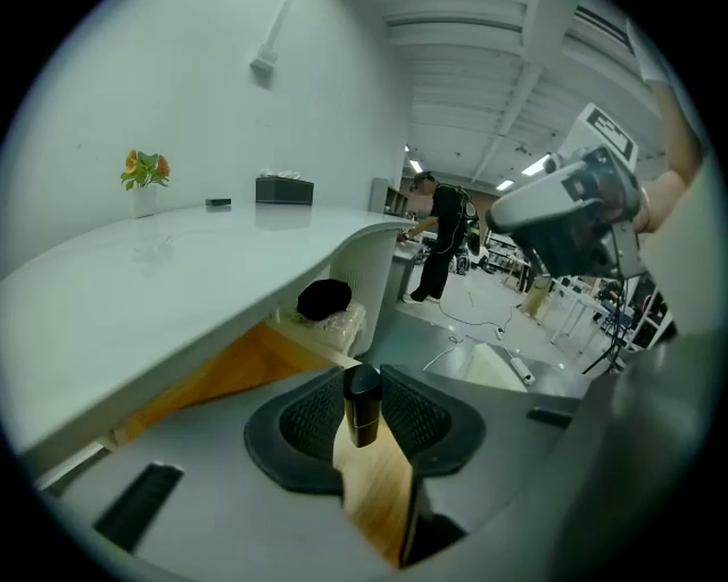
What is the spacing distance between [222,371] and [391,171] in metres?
2.066

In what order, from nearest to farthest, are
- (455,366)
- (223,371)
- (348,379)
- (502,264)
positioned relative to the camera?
(348,379) < (223,371) < (455,366) < (502,264)

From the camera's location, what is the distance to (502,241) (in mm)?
4276

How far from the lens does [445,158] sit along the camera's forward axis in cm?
380.5

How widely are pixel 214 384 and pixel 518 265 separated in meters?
5.752

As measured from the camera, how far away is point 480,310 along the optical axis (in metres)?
2.205

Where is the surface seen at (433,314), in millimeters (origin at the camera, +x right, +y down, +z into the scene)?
(868, 318, 1975)

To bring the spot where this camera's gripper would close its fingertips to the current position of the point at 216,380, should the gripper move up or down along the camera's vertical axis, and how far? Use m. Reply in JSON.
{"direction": "down", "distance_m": 0.074}

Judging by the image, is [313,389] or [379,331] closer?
[313,389]

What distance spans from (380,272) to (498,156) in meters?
5.041

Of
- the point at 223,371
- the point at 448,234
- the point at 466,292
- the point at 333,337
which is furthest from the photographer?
the point at 466,292

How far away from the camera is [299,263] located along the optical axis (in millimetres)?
81

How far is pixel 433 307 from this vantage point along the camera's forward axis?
212.9 cm

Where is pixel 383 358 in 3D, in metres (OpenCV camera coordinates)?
(0.133, 0.436, 1.008)

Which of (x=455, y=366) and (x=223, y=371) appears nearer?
(x=223, y=371)

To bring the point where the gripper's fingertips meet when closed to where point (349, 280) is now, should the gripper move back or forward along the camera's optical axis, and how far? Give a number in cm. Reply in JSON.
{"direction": "forward", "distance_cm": 59.7}

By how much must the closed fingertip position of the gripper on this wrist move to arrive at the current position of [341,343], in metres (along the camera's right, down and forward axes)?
(-0.069, 0.111, 0.378)

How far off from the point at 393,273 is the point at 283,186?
3.899ft

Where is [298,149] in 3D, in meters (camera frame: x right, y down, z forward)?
(-0.287, -0.627, 0.621)

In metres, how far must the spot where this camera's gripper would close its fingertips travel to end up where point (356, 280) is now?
0.600

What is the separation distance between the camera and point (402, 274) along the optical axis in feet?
5.057

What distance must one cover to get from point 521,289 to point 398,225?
15.701 ft

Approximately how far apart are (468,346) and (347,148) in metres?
1.693

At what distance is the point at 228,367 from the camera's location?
192mm

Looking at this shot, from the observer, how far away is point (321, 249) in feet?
0.347

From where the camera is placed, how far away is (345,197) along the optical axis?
1.075m

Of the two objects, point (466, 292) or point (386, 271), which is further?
point (466, 292)
